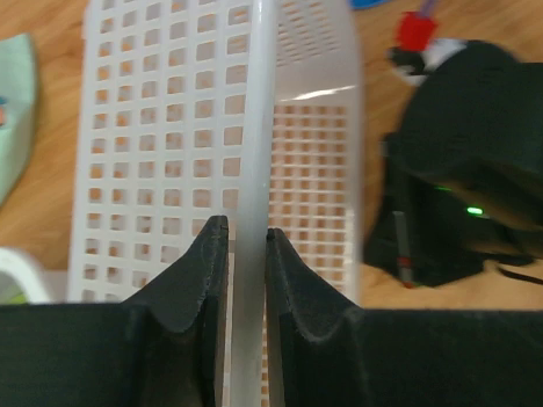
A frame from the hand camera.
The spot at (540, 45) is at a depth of 35.5 cm.
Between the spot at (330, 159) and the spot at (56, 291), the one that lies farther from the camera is the spot at (330, 159).
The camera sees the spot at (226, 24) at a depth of 15.8 cm.
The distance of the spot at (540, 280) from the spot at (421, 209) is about 14.1 cm.
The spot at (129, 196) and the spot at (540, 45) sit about 33.9 cm from each other.
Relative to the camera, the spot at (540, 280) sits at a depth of 34.4 cm.
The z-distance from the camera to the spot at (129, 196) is 19.0 cm.
